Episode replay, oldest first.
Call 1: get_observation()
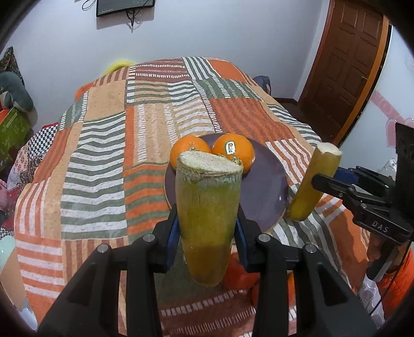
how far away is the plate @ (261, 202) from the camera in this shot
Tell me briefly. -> 227 millimetres from the camera.
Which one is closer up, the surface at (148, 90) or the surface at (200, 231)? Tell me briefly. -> Looks like the surface at (200, 231).
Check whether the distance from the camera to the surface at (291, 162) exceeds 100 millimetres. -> yes
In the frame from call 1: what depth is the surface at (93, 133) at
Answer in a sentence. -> The surface at (93, 133) sits about 287 millimetres away.
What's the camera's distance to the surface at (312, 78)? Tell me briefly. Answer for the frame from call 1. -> Depth: 1484 millimetres.
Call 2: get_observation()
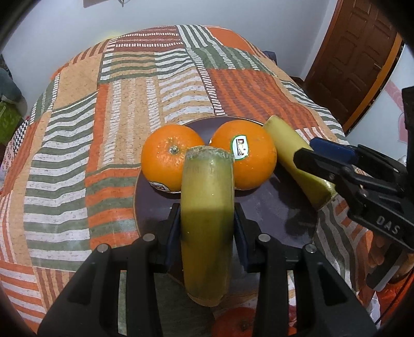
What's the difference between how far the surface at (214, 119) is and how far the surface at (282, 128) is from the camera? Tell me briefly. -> 33 millimetres more distance.
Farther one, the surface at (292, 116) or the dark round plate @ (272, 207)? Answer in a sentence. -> The surface at (292, 116) is farther.
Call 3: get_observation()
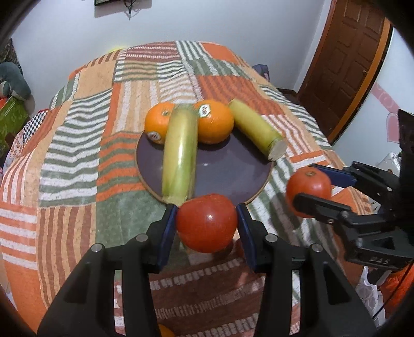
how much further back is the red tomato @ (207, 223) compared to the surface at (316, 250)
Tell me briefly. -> Roughly 36 millimetres.
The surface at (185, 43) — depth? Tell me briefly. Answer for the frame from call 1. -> Depth: 947 millimetres.
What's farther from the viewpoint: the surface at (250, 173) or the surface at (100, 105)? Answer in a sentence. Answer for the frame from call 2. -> It's the surface at (100, 105).
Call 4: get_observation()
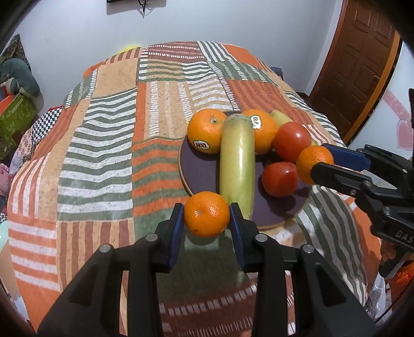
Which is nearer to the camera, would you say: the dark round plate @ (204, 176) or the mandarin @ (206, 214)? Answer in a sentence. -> The mandarin is closer to the camera.
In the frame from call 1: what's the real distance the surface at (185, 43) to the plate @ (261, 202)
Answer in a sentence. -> I get 1265 millimetres.
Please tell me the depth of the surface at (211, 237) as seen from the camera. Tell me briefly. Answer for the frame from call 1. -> Roughly 83 millimetres.
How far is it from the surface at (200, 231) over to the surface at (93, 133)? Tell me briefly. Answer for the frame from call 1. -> Roughly 346 millimetres in a straight line.
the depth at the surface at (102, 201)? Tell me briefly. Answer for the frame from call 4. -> Roughly 170 millimetres from the viewpoint.
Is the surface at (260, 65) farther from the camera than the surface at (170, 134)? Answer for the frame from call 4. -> yes
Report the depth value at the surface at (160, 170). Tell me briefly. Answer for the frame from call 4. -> 194 millimetres.
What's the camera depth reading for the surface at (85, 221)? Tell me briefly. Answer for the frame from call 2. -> 132 millimetres, roughly.
